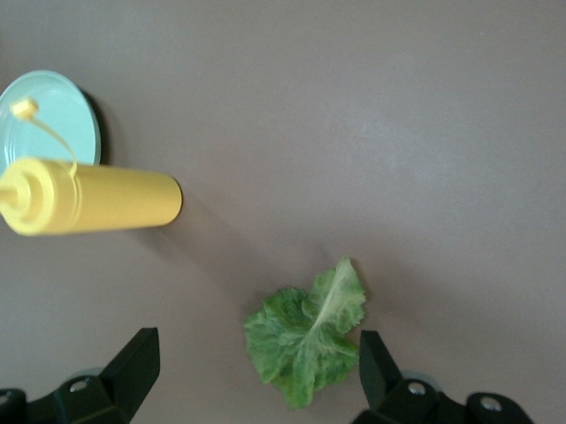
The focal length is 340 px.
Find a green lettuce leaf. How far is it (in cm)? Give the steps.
Pixel: (302, 352)
Endpoints: (288, 288), (337, 382)
Size in the image = √((337 − 288)² + (382 − 288)²) = 106 px
Physical size ≈ 10.9 cm
Distance from the camera = focal length × physical size / size in the image = 340 × 10.9 / 106 = 35.0 cm
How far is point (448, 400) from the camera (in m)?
0.106
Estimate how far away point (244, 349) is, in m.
0.391
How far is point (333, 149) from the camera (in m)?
0.353
